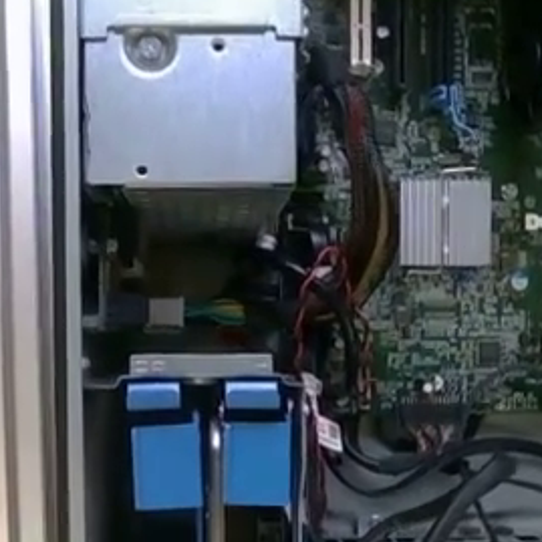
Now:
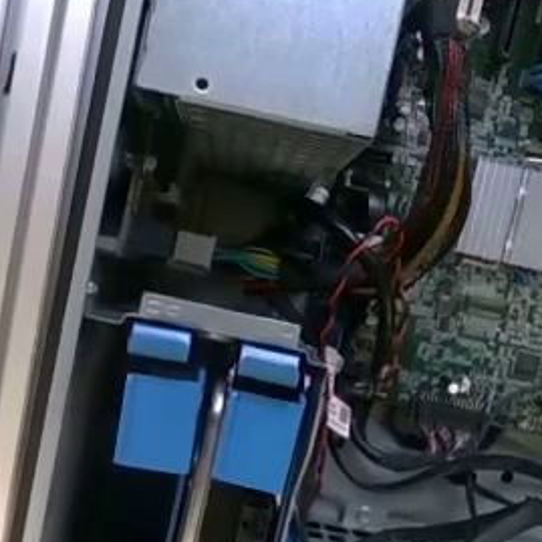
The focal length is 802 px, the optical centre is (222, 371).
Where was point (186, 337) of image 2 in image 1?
[175, 386]
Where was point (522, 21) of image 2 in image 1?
[410, 54]
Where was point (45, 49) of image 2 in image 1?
out of view
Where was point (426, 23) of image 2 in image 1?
[324, 76]
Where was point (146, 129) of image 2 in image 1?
[102, 218]
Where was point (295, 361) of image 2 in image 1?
[273, 386]
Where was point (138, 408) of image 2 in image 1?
[146, 456]
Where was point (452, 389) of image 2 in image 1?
[427, 389]
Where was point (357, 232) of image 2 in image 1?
[306, 267]
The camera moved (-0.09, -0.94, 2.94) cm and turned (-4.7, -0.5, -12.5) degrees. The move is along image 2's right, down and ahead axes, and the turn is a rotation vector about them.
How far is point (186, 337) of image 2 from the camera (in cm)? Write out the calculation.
Same point in image 1: (175, 386)
Lens distortion: small
Corrected for the turn = (175, 386) rotated by (4.7, 0.5, 12.5) degrees = (187, 311)
Parallax in y = 311 − 337 = -26 px
Pixels from centre = 311 − 371 = -60 px
Depth = (focal length × move down − pixels from centre × move ahead) ÷ parallax = (802 × (-0.94) − (-60) × 2.94) ÷ (-26) = (-753.88 − (-176.4)) ÷ (-26) = -577.48 ÷ (-26) = 22.2 cm
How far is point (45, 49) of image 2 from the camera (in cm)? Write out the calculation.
Same point in image 1: out of view, so can't triangulate
Estimated depth ≈ 36.0 cm
